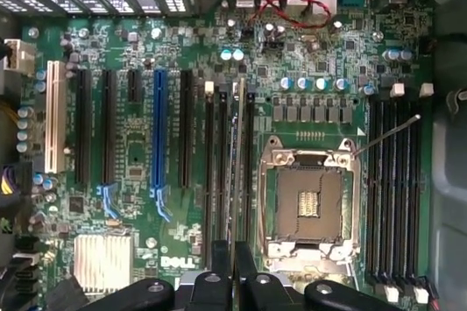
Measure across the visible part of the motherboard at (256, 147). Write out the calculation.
True span ≈ 31.9 cm
Edge pixels: (19, 142), (430, 151)
Apparent span = √((430 - 19)² + (151 - 142)²) = 411 px
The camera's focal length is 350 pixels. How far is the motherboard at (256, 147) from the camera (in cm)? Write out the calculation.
Distance from the camera = focal length · true span / apparent span = 350 · 31.9 / 411 = 27.2 cm
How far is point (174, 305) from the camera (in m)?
0.093
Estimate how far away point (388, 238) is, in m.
0.260
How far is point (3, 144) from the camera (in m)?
0.267
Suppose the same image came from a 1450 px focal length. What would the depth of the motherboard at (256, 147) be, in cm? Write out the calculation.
Distance from the camera = focal length · true span / apparent span = 1450 · 31.9 / 411 = 112.5 cm
